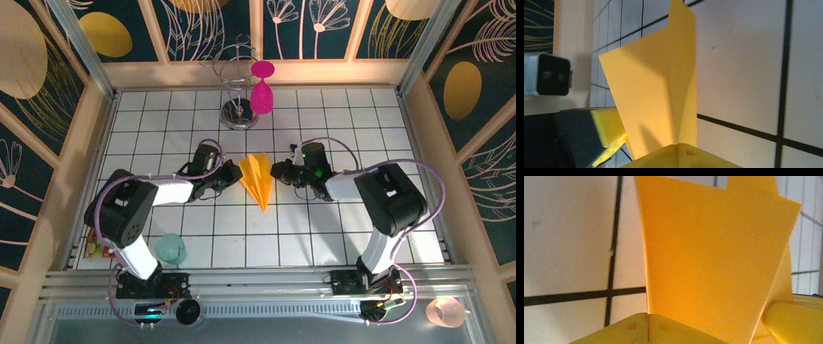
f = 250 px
What's the horizontal offset of the paper @ (712, 253) from the tool tip in this view? Say it as you would aloud.
thirty-three millimetres to the right
wrist camera vertical offset from the tool axis to the paper @ (712, 253)
Say it as you would aloud.
eleven millimetres up
If the end effector travels 20 millimetres straight along where it's pointed, does it stop short of the paper @ (712, 253)? (yes/no)
yes
